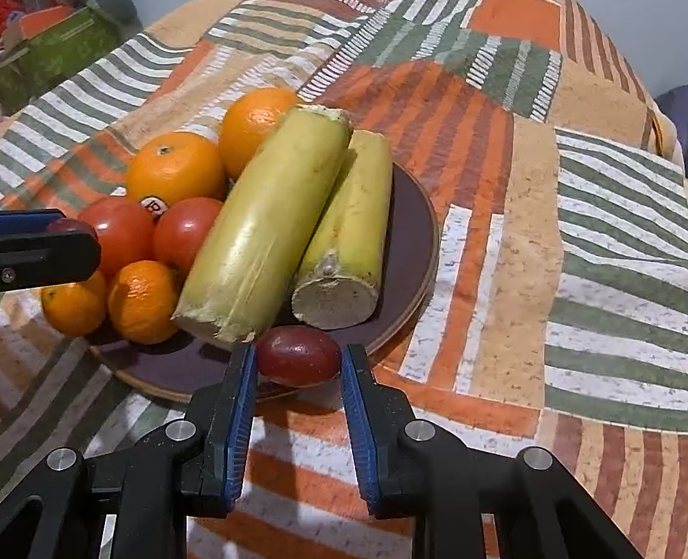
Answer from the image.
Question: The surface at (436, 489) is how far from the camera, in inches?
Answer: 2.5 inches.

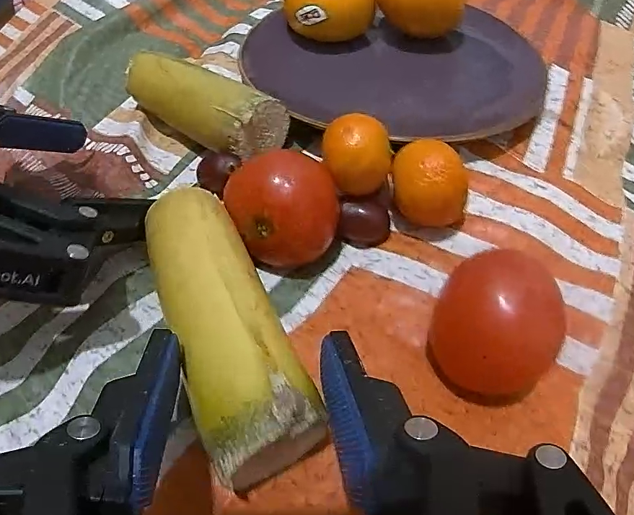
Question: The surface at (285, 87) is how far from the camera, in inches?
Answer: 9.5 inches.

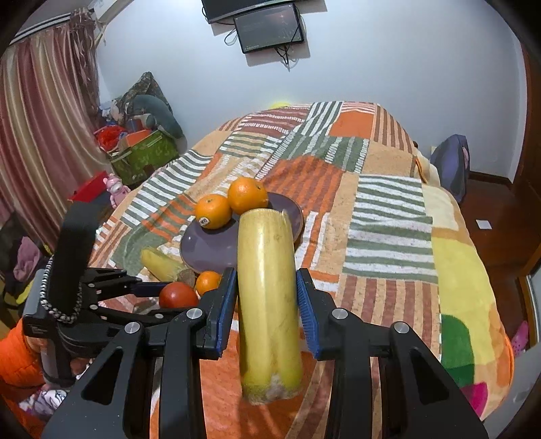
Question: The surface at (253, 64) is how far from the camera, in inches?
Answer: 42.1 inches.

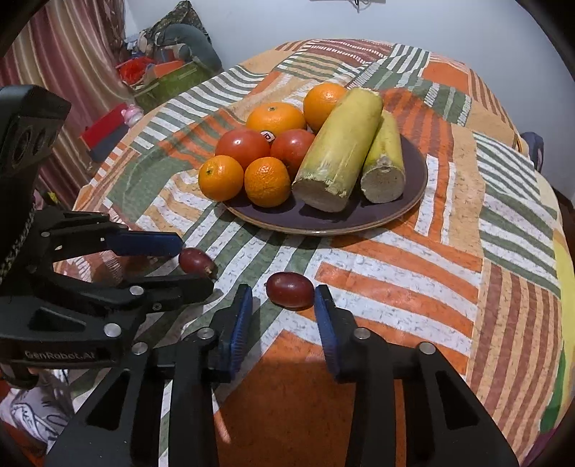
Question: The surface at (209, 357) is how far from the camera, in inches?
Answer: 2.7 inches.

